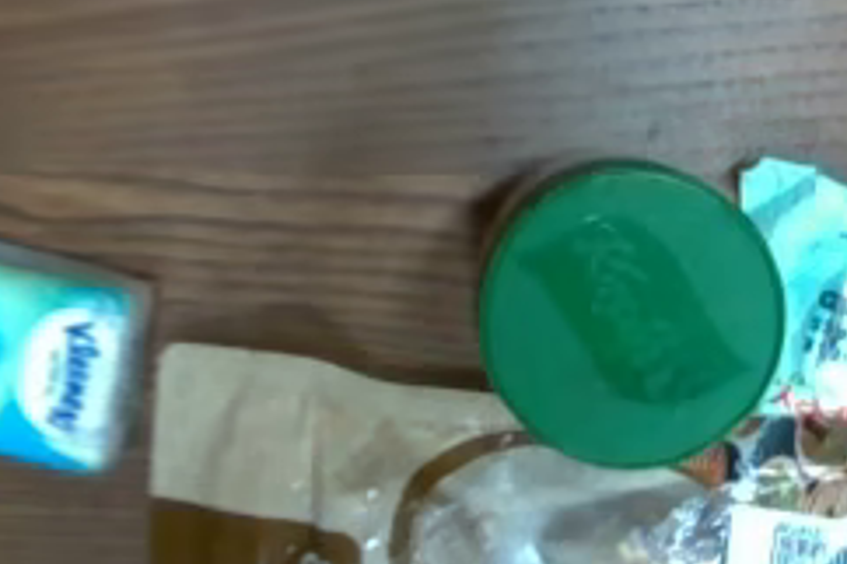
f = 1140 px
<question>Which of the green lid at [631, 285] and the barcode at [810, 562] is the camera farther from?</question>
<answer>The barcode.</answer>
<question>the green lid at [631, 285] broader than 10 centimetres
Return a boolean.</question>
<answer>False</answer>
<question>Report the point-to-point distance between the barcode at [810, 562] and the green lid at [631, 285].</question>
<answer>About 10 centimetres.</answer>
